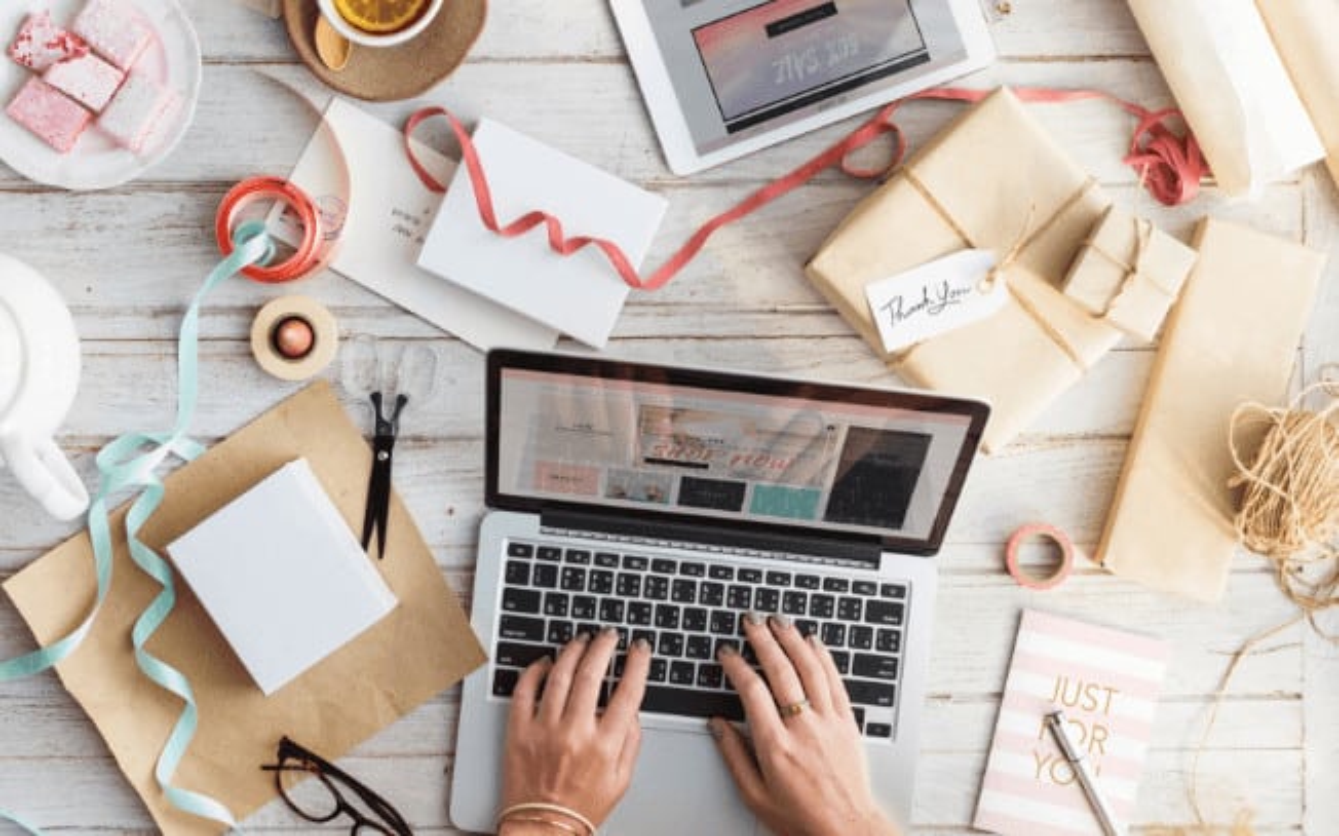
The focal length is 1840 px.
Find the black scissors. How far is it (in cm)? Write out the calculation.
Location: (380, 471)
Edges: (376, 557), (397, 395)
Size in the image = √((397 - 376)² + (557 - 395)²) = 163 px
True size ≈ 11.0 cm
Distance from the camera = focal length · true size / size in the image = 1840 · 11.0 / 163 = 124.2 cm
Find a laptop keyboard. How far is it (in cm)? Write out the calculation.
Location: (695, 623)
Edges: (502, 602), (900, 643)
Size in the image = √((900 - 502)² + (643 - 602)²) = 400 px
True size ≈ 26.9 cm
Distance from the camera = focal length · true size / size in the image = 1840 · 26.9 / 400 = 123.7 cm
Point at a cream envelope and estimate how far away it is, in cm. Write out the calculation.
Location: (399, 229)
Edges: (321, 130), (493, 346)
Size in the image = √((493 - 321)² + (346 - 130)²) = 276 px
True size ≈ 18.7 cm
Distance from the camera = focal length · true size / size in the image = 1840 · 18.7 / 276 = 124.7 cm
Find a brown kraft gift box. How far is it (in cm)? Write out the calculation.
Location: (1200, 407)
Edges: (1146, 584), (1266, 235)
Size in the image = √((1266 - 1146)² + (584 - 235)²) = 369 px
True size ≈ 25.1 cm
Distance from the camera = focal length · true size / size in the image = 1840 · 25.1 / 369 = 125.2 cm
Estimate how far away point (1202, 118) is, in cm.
122.1
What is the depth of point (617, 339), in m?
1.25
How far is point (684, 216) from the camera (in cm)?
125.2
